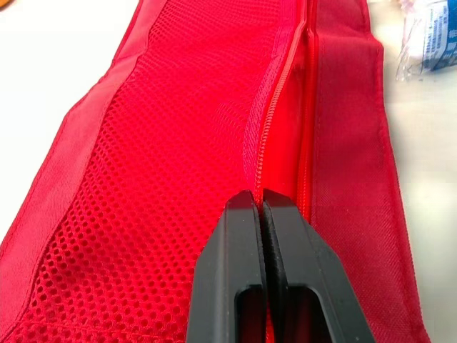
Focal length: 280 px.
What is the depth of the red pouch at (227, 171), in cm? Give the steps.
Actual span ~ 18.6 cm
Endpoints: (38, 171), (395, 171)
Span in the image = 395 - 38 = 357 px
Distance from the camera = focal length * actual span / span in the image = 280 * 18.6 / 357 = 14.6 cm
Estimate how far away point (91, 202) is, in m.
0.128
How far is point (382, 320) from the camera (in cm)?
9.4
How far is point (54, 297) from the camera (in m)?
0.110
